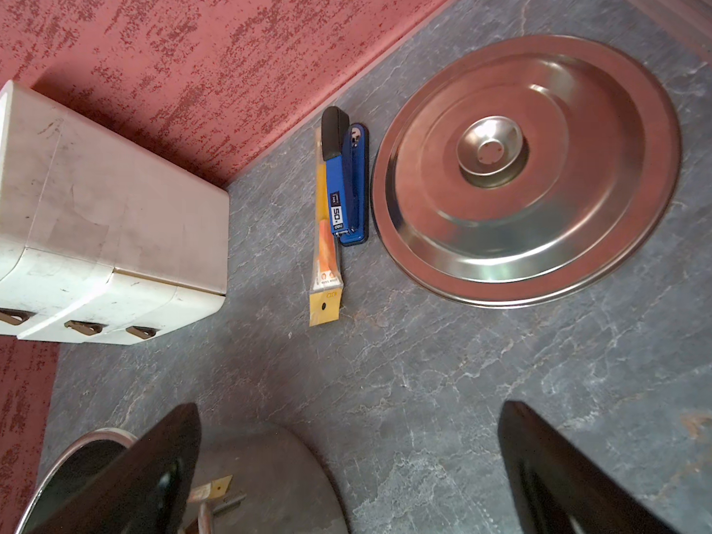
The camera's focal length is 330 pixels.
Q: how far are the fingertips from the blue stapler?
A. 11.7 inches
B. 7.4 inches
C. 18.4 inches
A.
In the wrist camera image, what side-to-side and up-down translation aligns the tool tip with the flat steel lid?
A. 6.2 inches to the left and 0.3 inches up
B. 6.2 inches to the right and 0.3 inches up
B.
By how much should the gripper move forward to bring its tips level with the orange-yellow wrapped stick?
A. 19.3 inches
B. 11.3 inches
B.
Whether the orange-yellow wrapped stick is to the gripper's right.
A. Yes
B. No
B.
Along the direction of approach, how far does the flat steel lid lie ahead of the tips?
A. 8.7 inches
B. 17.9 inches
A.
